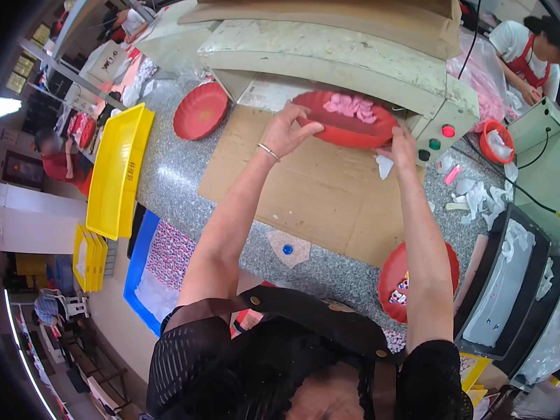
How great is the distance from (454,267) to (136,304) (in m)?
1.49

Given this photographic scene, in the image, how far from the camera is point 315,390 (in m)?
0.17

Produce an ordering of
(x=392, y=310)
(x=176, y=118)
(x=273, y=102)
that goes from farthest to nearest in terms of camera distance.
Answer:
(x=176, y=118) > (x=273, y=102) > (x=392, y=310)

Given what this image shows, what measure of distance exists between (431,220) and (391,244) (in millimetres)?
246

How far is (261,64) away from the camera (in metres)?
0.41

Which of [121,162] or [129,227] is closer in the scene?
[129,227]

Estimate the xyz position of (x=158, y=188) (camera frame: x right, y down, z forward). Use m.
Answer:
(-0.489, -0.084, 0.763)

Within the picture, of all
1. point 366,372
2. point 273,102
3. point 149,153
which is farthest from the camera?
point 149,153

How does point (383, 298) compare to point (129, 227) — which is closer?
point (383, 298)

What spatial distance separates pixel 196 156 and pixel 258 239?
38.1 cm

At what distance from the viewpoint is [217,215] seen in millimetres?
342

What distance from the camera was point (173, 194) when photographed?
734mm

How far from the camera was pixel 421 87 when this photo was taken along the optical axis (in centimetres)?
26.7

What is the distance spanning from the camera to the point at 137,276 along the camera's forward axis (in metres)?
1.00

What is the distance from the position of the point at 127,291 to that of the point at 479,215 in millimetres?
1648

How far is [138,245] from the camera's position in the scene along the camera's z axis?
929mm

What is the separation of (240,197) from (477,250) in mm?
679

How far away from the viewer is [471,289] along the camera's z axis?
0.42 metres

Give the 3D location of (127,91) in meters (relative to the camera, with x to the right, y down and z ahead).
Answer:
(-0.822, -0.608, 0.784)

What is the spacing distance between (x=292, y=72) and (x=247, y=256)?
50.9 centimetres

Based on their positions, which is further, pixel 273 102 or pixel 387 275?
pixel 273 102

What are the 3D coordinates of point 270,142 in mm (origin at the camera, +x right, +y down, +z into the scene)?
(-19, -122, 379)

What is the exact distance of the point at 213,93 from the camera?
739 mm
